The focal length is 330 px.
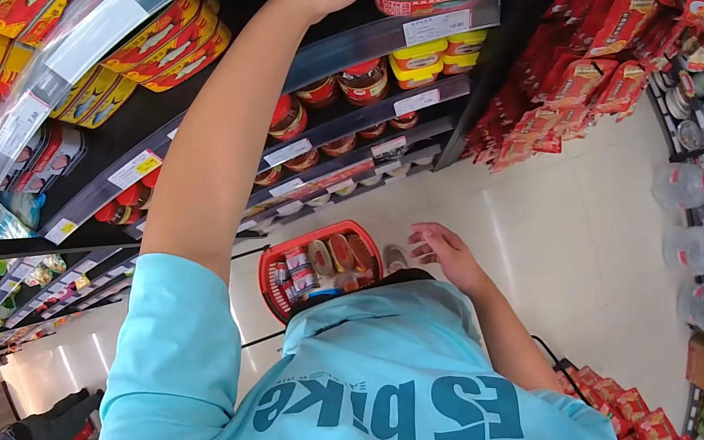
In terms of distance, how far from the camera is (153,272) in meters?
0.226

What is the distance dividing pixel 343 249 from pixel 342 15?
95.3 centimetres

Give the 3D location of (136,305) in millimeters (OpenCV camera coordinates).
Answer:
(-170, 64, 211)

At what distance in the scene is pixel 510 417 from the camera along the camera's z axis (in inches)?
9.07

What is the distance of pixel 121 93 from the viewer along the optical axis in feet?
1.242

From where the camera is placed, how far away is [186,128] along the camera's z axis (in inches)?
9.66

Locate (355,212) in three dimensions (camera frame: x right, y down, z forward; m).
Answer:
(0.018, -0.034, 1.560)

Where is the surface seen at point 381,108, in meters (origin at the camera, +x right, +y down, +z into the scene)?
(0.058, -0.213, 0.597)

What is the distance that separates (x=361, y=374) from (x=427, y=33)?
0.409 meters

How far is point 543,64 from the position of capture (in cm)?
40.0

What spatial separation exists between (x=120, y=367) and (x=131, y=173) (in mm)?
327

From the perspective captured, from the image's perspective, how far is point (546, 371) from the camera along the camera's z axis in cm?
39.2

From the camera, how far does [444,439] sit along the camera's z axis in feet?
0.705

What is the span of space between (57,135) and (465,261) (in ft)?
2.259

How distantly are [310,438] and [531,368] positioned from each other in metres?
0.357

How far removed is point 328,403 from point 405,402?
75 mm

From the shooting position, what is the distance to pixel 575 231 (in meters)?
1.305

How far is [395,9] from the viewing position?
32.4cm
